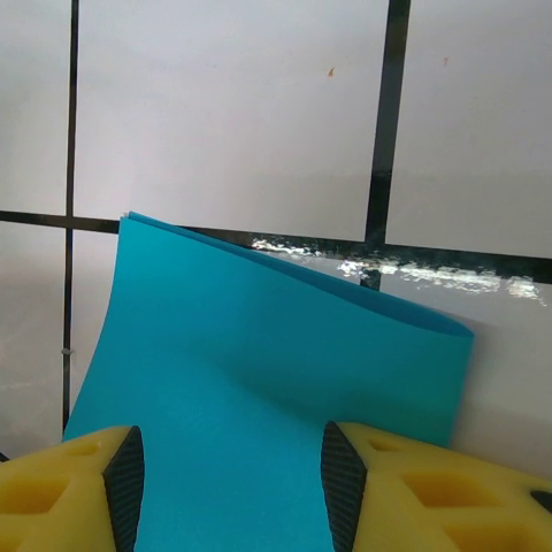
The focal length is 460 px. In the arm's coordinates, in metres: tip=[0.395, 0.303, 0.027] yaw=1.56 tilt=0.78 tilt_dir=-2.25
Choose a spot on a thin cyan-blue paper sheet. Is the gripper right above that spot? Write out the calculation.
Thin cyan-blue paper sheet: at (232, 350)
Where the gripper would land: (265, 432)
Error right in the picture ~ -0.008 m
Error up in the picture ~ 0.018 m
Picture right, in the arm's axes = (cos(yaw), sin(yaw)) = (cos(1.56), sin(1.56)) = (0.011, 1.000)
Picture up, in the arm's axes = (-sin(yaw), cos(yaw)) = (-1.000, 0.011)
Move = error right * picture right + error up * picture up = -0.008 * (0.011, 1.000) + 0.018 * (-1.000, 0.011) = (-0.018, -0.008) m
Target = tip + move = (0.395, 0.303) + (-0.018, -0.008) = (0.377, 0.295) m
Distance to move = sqrt((-0.018)**2 + (-0.008)**2) = 0.01970 m
Lined up (within 0.02 m)? 0.01970 < 0.02, so yes
